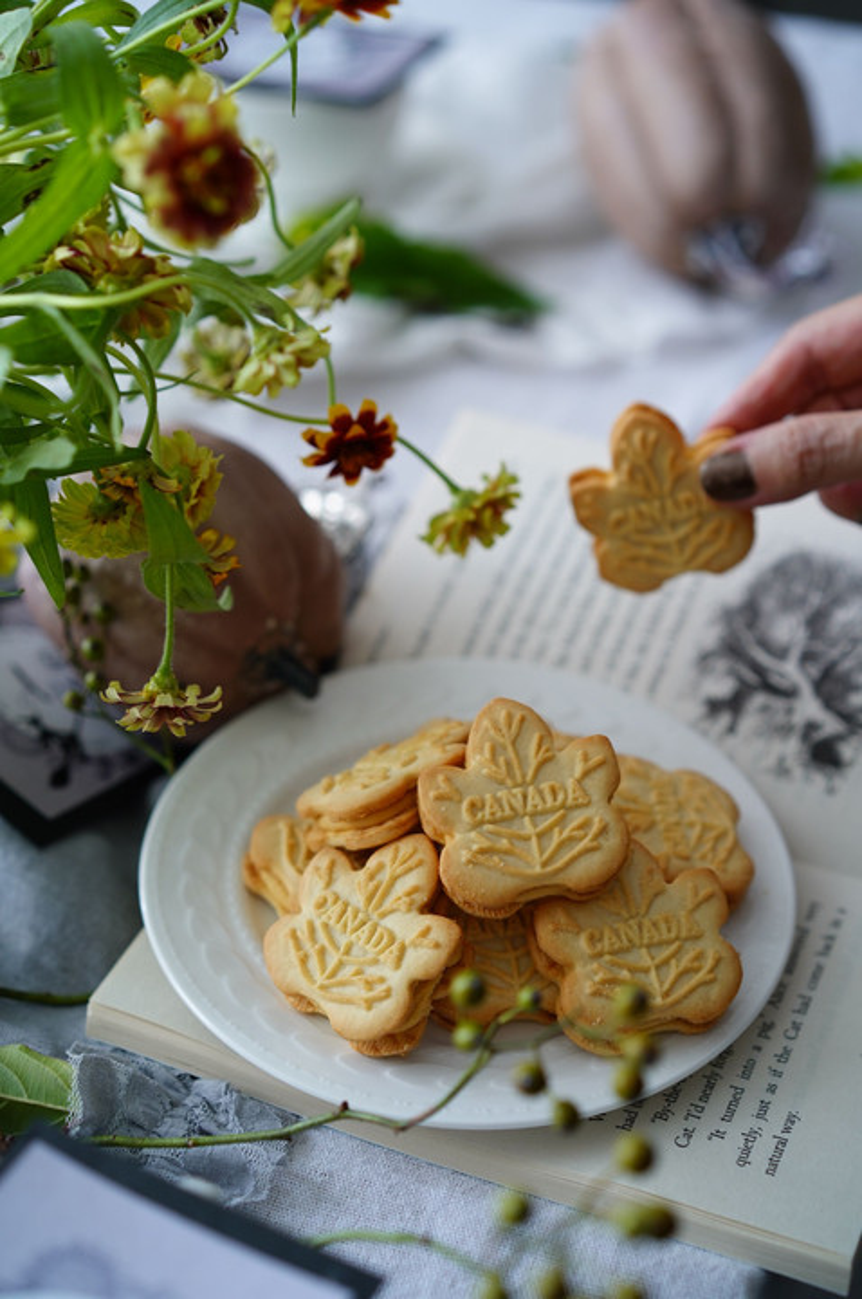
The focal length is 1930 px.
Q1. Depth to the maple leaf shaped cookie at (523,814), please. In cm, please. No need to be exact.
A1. 55

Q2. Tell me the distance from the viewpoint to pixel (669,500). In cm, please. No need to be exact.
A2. 62

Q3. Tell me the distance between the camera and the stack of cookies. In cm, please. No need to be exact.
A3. 53

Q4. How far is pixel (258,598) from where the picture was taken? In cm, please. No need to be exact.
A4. 63

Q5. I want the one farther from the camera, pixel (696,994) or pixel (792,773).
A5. pixel (792,773)

